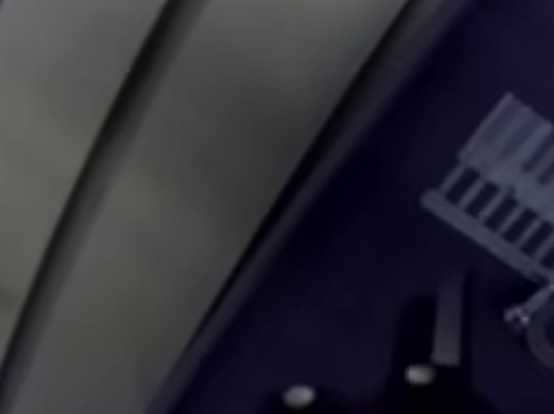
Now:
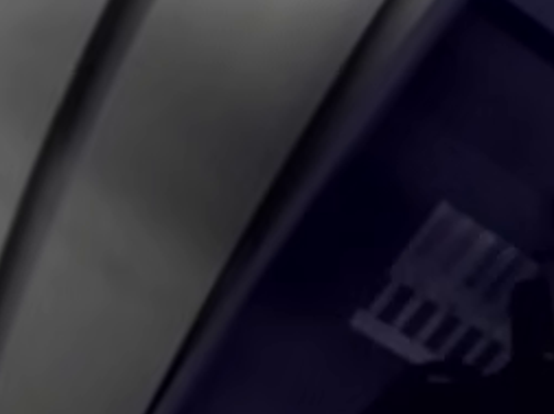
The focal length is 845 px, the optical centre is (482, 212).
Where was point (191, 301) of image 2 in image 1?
[273, 185]
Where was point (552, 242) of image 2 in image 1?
out of view
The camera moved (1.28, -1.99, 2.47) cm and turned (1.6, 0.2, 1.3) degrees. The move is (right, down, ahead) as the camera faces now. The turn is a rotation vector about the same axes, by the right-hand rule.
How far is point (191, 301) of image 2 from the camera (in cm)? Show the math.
Match in image 1: (273, 185)
Lens distortion: too large to triangulate
Depth ~ 18.4 cm
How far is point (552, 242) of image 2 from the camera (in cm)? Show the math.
Match in image 1: out of view, so can't triangulate
Depth ~ 17.6 cm
